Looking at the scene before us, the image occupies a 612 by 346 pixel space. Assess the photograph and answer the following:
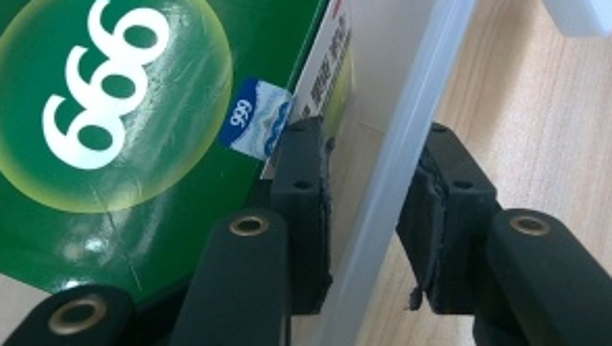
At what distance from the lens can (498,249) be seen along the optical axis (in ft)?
0.228

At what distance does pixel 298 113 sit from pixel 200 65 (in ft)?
0.075

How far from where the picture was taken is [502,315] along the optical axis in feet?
0.234

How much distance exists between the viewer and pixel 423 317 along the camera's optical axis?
0.497 feet

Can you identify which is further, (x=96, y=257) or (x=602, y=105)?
(x=602, y=105)

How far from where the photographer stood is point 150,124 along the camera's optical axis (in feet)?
0.306

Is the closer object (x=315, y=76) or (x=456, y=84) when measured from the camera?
(x=315, y=76)

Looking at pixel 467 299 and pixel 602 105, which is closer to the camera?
pixel 467 299

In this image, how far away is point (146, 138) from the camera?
0.093 metres

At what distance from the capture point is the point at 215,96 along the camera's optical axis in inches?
3.67

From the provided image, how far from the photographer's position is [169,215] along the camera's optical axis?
90 mm

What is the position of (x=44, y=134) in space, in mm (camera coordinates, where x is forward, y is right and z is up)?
(95, -53, 8)

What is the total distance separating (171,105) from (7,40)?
1.57 inches

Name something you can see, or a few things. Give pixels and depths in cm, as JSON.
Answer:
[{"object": "green box", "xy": [103, 107], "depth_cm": 9.5}]

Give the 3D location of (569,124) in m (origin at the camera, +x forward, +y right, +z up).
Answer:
(0.157, 0.095, 0.018)

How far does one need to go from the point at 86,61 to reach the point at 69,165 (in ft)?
0.073

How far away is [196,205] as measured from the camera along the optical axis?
9.0 cm

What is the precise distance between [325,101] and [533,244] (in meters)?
0.062
